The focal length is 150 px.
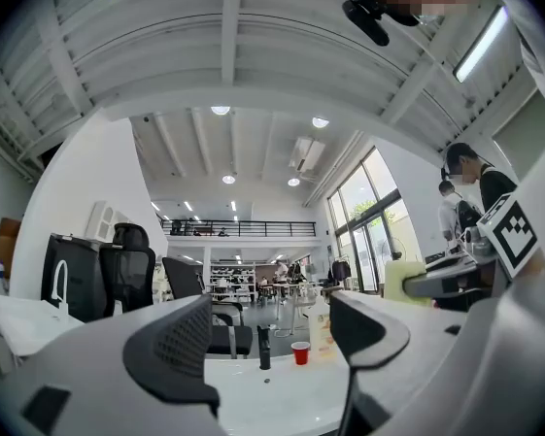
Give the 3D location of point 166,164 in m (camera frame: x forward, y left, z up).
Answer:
(5.140, 4.363, 2.247)

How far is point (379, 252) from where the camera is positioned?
3.670 m

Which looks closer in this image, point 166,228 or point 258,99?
point 258,99

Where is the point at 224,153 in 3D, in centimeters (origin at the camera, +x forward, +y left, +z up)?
(550.1, 190.0, 258.5)

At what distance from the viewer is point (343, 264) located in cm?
473.9

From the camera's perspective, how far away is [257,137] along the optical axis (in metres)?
4.958

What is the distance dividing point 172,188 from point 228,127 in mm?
3581

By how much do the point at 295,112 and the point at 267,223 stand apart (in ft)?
17.608

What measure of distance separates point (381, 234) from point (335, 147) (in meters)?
3.456

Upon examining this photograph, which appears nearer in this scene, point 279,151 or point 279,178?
point 279,151

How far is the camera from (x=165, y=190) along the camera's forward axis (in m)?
5.539

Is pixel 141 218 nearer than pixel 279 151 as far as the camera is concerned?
Yes

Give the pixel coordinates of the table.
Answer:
(285, 402)

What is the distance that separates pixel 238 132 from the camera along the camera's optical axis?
4692mm

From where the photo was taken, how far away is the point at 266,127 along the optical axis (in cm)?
461.1

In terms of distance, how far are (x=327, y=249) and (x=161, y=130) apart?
7.549 metres

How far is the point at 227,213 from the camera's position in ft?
21.607

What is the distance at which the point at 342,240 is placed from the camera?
17.595 ft
